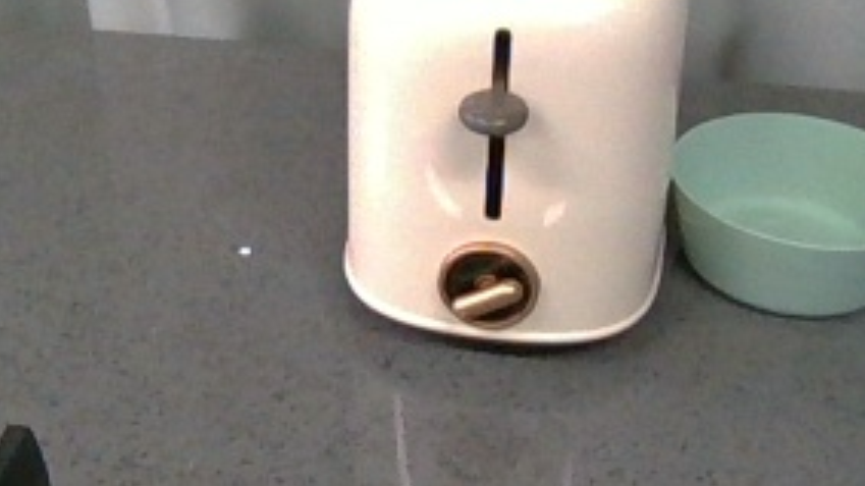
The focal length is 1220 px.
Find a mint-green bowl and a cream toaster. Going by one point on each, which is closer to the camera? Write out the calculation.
Mint-green bowl: at (805, 212), depth: about 59.7 cm
Cream toaster: at (515, 65), depth: about 42.8 cm
Compare the depths: 42.8 < 59.7
Closer: cream toaster
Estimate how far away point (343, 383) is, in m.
0.492
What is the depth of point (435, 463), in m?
0.453
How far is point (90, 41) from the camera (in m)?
0.790
